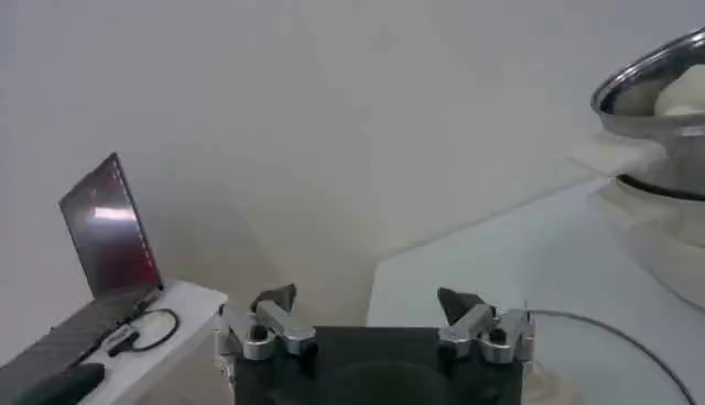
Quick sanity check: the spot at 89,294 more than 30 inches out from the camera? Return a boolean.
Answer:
true
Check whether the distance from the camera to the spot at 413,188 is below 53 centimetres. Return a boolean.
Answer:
false
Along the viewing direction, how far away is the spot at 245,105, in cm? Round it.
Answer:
74 centimetres
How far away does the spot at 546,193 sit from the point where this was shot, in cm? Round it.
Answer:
70 centimetres
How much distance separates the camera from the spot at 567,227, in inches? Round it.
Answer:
23 inches
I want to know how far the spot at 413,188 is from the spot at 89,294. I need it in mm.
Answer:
971 millimetres
